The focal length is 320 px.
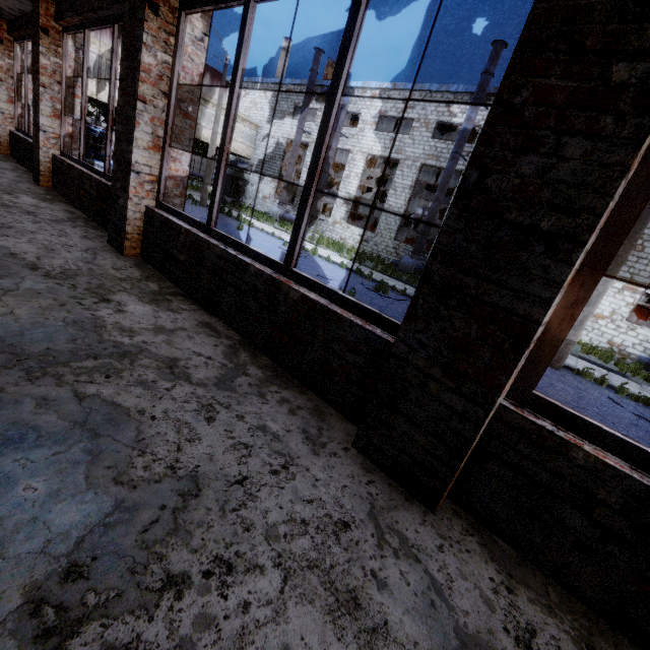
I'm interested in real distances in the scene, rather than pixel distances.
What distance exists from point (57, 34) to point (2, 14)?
3905 mm

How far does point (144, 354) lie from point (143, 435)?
84 cm

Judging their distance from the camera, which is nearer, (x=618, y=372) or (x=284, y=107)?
(x=618, y=372)

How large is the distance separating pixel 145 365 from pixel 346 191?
25.5 metres

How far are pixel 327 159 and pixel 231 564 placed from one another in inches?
1060

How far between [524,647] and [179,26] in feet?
18.6

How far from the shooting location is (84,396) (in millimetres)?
1843

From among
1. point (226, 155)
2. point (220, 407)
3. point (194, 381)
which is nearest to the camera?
point (220, 407)

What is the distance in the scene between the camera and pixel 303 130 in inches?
1038

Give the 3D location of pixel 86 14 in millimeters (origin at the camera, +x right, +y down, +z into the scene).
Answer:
(-3601, -4691, 4914)

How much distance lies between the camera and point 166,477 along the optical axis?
153cm

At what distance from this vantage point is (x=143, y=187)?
4.07 meters

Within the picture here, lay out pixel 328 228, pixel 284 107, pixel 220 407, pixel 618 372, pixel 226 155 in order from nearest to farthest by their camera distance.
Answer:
pixel 220 407
pixel 226 155
pixel 618 372
pixel 328 228
pixel 284 107

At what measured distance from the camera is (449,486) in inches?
70.7

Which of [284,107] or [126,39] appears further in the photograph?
[284,107]

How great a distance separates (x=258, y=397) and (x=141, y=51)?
3961mm

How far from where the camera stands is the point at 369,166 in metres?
39.6

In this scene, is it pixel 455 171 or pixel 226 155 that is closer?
pixel 226 155

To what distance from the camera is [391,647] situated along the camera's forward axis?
3.88 feet

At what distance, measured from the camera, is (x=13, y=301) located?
8.26 ft

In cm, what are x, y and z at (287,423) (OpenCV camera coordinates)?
(-25, 65, 216)

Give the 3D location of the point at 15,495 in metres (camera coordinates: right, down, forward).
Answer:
(-1.21, 0.67, 1.27)

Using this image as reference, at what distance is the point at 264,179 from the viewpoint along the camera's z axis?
30.9 meters
